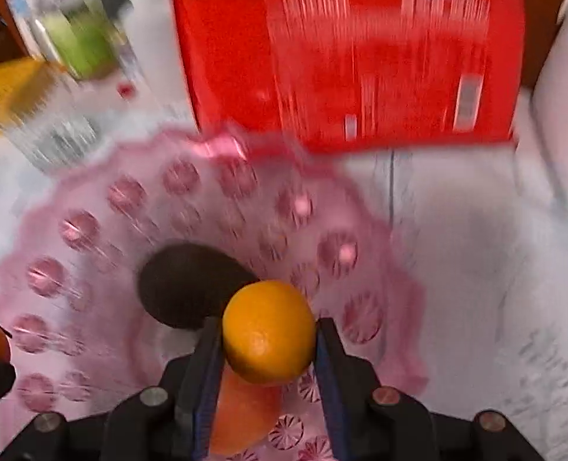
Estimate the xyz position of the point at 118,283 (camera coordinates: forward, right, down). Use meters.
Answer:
(0.246, -0.124, 0.040)

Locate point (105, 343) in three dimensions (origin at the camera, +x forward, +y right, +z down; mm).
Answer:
(228, -129, 82)

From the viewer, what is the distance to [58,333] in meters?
0.211

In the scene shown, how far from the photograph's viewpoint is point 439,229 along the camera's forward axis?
0.881 feet

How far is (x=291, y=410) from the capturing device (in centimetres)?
19.6

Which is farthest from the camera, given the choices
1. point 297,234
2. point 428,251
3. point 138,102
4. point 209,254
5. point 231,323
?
point 138,102

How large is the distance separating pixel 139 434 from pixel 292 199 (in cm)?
18.9

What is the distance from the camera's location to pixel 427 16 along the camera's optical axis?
202 millimetres

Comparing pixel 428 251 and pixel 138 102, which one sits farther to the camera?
pixel 138 102

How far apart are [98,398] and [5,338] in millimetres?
98

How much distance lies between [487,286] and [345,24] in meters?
0.216

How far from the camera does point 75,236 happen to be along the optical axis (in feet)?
0.759

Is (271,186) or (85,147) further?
(85,147)

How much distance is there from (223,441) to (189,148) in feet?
0.621

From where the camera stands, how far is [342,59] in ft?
0.730

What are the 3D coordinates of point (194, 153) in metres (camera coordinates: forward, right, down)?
(0.243, -0.063, -0.054)

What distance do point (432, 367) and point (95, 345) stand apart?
0.240m

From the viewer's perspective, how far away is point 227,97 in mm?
240

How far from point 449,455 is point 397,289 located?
125 mm

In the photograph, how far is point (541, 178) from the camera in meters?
0.286

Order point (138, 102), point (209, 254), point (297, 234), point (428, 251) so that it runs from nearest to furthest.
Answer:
point (209, 254)
point (297, 234)
point (428, 251)
point (138, 102)

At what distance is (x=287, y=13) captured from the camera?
20.0 centimetres
